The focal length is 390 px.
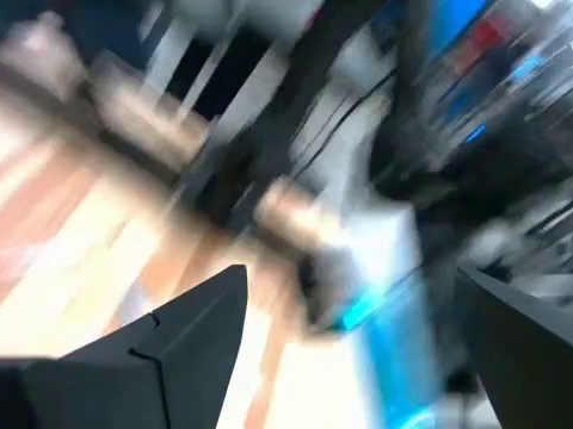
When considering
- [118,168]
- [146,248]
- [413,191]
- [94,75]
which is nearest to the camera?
[413,191]

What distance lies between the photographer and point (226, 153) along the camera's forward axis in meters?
0.527

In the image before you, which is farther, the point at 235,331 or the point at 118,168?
the point at 118,168

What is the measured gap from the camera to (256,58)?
2.942ft

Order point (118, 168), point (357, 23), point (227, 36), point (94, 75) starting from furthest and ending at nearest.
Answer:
point (227, 36), point (94, 75), point (118, 168), point (357, 23)

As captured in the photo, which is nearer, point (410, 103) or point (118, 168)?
point (410, 103)

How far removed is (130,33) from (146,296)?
3.490 ft

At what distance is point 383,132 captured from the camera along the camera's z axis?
34.3cm

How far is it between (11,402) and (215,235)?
0.524m

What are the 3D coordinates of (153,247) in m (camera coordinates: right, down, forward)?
(-0.162, 0.040, 0.487)

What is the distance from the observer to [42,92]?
0.516 metres

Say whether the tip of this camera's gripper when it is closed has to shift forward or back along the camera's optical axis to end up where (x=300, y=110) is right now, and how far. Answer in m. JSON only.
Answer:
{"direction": "forward", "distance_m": 0.360}

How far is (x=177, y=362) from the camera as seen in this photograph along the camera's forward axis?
6.7cm

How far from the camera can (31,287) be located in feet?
1.263

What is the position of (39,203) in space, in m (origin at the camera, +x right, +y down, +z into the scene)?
(-0.268, -0.012, 0.440)

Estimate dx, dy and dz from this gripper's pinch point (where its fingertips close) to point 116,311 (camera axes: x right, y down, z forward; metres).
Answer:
(-0.195, 0.083, 0.306)

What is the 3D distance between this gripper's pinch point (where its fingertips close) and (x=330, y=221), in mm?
635

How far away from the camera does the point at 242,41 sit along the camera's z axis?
880 millimetres

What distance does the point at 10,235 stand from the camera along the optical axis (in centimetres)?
40.2

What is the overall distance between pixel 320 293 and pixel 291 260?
1.145 feet

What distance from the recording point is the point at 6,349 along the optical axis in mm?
344

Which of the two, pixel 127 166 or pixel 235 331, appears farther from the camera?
pixel 127 166

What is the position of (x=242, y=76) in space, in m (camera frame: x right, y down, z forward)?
(-0.101, -0.326, 0.923)

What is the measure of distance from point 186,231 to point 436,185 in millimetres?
342

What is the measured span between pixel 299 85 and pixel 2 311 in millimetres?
370

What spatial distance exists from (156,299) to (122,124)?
0.268 m

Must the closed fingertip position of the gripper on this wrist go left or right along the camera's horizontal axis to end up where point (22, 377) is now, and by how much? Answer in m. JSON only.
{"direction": "left", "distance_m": 0.043}
